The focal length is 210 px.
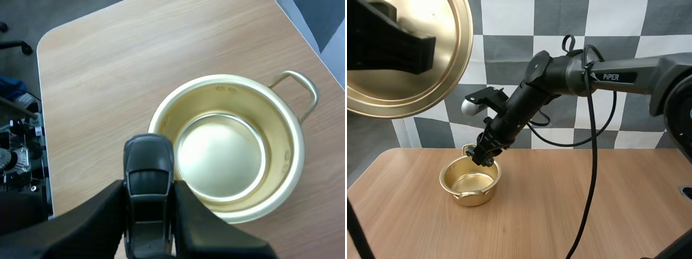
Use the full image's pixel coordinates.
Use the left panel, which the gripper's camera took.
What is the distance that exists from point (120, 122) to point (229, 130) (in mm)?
167

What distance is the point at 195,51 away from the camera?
0.351 metres

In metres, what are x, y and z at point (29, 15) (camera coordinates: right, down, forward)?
(-1.058, -0.853, 1.519)

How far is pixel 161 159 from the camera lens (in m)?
0.106

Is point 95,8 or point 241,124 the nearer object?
point 241,124

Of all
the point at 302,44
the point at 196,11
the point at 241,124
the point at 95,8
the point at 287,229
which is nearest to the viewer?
the point at 287,229

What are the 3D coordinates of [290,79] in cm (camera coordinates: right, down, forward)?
(17.2, -7.7, 30.7)

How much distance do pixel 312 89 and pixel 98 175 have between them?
0.332m

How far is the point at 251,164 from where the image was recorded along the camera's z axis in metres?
0.270

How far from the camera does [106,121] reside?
335mm

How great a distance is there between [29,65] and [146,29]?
1354 millimetres

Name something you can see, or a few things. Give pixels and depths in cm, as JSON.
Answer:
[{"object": "dark toy car", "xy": [148, 211], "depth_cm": 10.4}]

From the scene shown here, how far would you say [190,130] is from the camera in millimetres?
303

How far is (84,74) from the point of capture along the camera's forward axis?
1.230 ft

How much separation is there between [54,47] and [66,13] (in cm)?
134.0

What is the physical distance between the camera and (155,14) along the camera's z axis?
39.4 centimetres

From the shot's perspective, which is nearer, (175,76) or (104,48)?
(175,76)

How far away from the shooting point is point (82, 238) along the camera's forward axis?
0.064 meters
